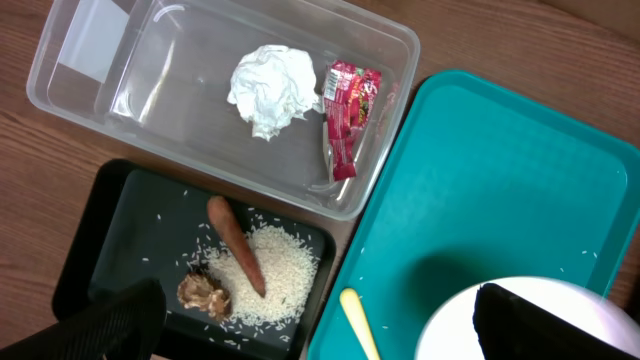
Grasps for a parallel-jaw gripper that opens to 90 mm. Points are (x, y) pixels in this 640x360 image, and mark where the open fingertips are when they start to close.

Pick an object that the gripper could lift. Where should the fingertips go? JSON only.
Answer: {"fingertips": [[228, 257], [258, 240]]}

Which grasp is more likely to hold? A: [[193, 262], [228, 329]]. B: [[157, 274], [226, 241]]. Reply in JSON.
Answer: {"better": "A", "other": "misses"}

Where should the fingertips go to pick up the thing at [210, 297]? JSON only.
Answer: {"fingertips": [[199, 312], [222, 272]]}

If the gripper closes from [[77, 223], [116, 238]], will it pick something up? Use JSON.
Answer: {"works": true}

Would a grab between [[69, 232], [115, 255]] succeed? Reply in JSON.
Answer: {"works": true}

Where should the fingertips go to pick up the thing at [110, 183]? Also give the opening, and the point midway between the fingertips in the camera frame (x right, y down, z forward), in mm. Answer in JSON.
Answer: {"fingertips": [[70, 231], [122, 234]], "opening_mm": 59, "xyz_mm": [-260, 60, 372]}

